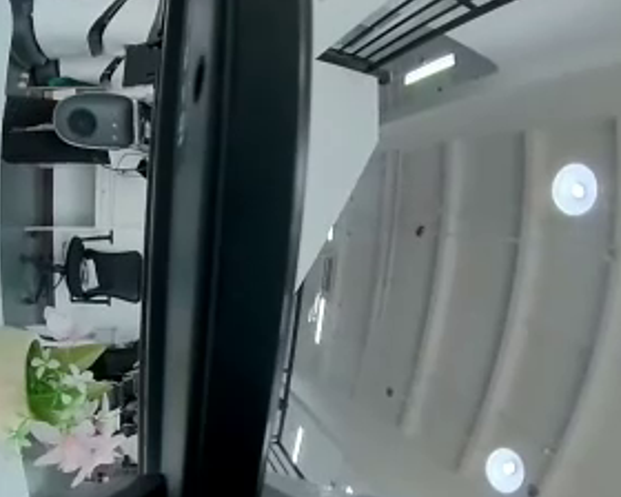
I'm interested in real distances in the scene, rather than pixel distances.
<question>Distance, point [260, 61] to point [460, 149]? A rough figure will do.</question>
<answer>That's roughly 6.3 metres.</answer>
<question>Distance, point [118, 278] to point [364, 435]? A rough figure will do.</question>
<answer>That's roughly 5.6 metres.</answer>
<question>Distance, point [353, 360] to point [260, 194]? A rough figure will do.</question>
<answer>That's roughly 7.4 metres.</answer>
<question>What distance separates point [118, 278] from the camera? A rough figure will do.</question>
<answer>Around 2.5 metres.</answer>
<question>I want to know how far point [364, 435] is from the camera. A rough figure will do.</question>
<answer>Depth: 6.0 metres.</answer>
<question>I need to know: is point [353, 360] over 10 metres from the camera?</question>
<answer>No</answer>
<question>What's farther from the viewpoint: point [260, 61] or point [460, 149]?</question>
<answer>That's point [460, 149].</answer>
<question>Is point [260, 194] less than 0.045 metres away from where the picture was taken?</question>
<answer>No</answer>
